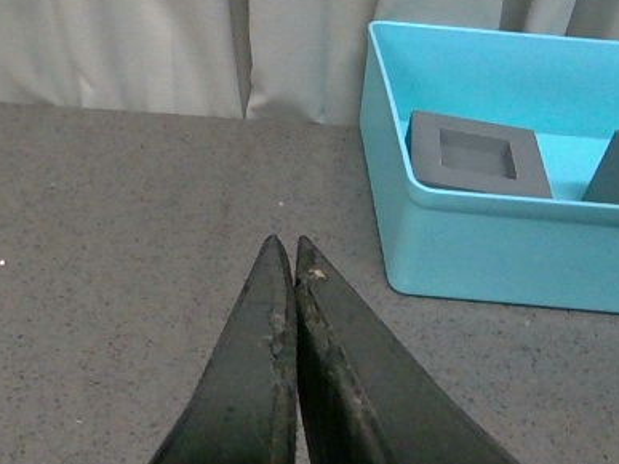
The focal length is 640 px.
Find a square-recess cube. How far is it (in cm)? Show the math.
Location: (461, 154)
Edges: (408, 146), (542, 166)
Size in pixels = sqrt((542 - 408)^2 + (166 - 146)^2) = 135 px
Real size ≈ 9.0 cm
Depth = focal length * real size / size in pixels = 640 * 9.0 / 135 = 42.7 cm
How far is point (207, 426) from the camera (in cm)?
6.3
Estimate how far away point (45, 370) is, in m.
0.382
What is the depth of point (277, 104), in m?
0.604
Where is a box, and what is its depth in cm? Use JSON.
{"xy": [560, 250], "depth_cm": 39.6}
